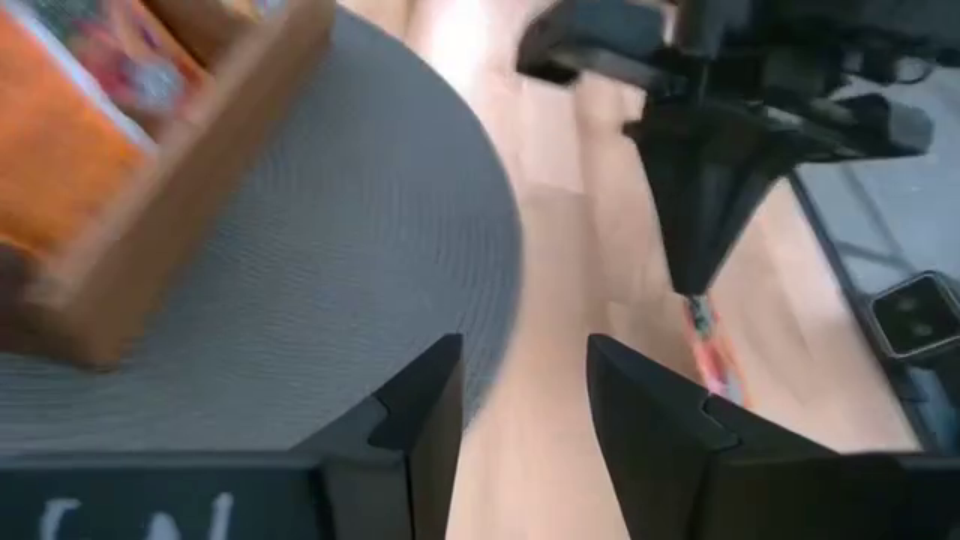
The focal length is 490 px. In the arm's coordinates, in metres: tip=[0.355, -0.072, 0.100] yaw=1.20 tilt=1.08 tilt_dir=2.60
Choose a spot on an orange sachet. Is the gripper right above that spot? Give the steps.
Orange sachet: at (71, 158)
Spot straight below the gripper: (430, 488)
Gap right in the image ≈ -0.146 m
Gap up in the image ≈ 0.083 m
Image right, in the arm's axes = (cos(yaw), sin(yaw)) = (cos(1.20), sin(1.20)) = (0.362, 0.932)
Image up, in the arm's axes = (-sin(yaw), cos(yaw)) = (-0.932, 0.362)
Move = gap right × image right + gap up × image up = -0.146 × (0.362, 0.932) + 0.083 × (-0.932, 0.362) = (-0.130, -0.106) m
New position = tip + move = (0.355, -0.072) + (-0.130, -0.106) = (0.225, -0.178) m
Distance to move = √((-0.130)² + (-0.106)²) = 0.168 m
Lined up (within 0.02 m)? 0.168 ≥ 0.02, so no
